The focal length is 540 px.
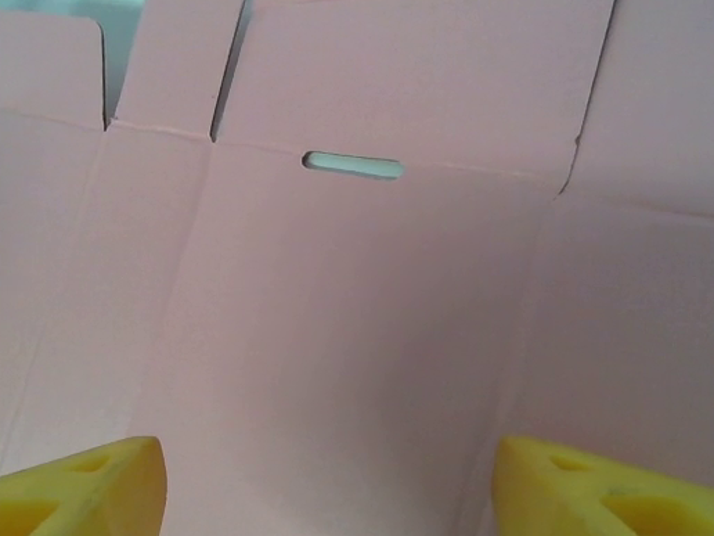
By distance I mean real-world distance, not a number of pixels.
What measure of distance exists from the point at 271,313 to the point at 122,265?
0.056 meters

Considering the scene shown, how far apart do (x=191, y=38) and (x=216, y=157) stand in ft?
0.151

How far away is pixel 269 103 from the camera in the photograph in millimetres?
138

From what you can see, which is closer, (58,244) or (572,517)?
(572,517)

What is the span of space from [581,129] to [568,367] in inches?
1.85

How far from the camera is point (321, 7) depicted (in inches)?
5.39

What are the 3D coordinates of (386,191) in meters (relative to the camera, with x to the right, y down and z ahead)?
(0.006, -0.016, 0.114)

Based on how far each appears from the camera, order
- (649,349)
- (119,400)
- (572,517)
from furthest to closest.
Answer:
(119,400) > (649,349) > (572,517)

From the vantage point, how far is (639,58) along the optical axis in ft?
0.342

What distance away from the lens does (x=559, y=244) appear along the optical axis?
0.328 feet

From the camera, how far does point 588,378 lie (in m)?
0.094

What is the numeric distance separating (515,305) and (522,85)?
4.8 cm

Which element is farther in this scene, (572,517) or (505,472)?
(505,472)

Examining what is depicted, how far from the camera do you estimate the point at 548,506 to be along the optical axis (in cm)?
8.0

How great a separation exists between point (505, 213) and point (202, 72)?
98 millimetres

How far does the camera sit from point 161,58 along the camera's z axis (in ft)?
0.539

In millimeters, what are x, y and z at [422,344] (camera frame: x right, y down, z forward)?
(12, 14, 104)

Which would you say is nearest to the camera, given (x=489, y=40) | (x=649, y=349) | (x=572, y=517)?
(x=572, y=517)

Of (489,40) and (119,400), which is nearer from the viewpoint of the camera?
(489,40)

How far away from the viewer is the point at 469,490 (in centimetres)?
10.0

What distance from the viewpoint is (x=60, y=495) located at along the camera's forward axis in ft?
0.229

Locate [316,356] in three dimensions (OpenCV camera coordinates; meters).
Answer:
(-0.009, 0.018, 0.114)

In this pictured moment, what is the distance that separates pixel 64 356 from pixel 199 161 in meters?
0.071
